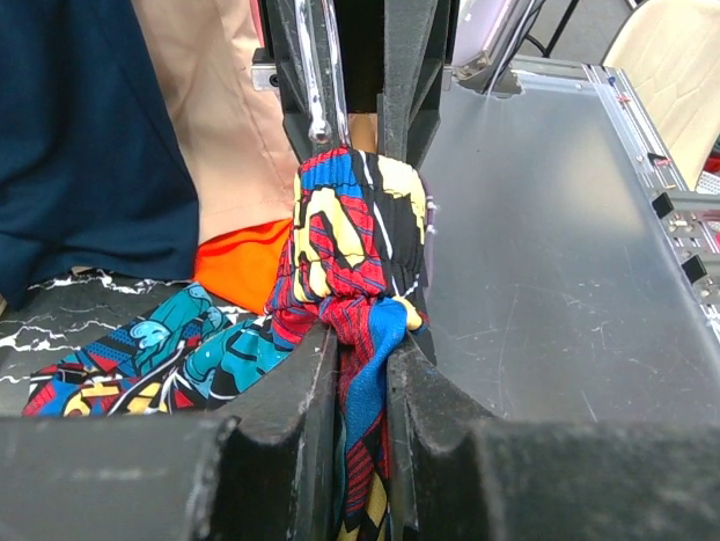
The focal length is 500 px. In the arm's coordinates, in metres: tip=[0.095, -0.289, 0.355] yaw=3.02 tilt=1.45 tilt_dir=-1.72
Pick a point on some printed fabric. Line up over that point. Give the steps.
Printed fabric: pixel (181, 360)
Where the gripper would land: (360, 327)
Gap right in the image: about -0.100 m
Gap up in the image: about 0.109 m, ignoring height (the point only appears below the landing spot because of the viewpoint)
Image right, in the arm's axes = (cos(yaw), sin(yaw)) = (cos(3.02), sin(3.02)) = (-0.993, 0.121)
Image up, in the arm's axes = (-sin(yaw), cos(yaw)) = (-0.121, -0.993)
Move = gap right * image right + gap up * image up = -0.100 * (-0.993, 0.121) + 0.109 * (-0.121, -0.993) = (0.086, -0.120) m
Target = tip + move = (0.095, -0.289) + (0.086, -0.120) = (0.181, -0.409) m
Distance to move = sqrt(0.086^2 + (-0.120)^2) = 0.148 m
Lined up before moving (within 0.02 m)? 0.148 >= 0.02, so no
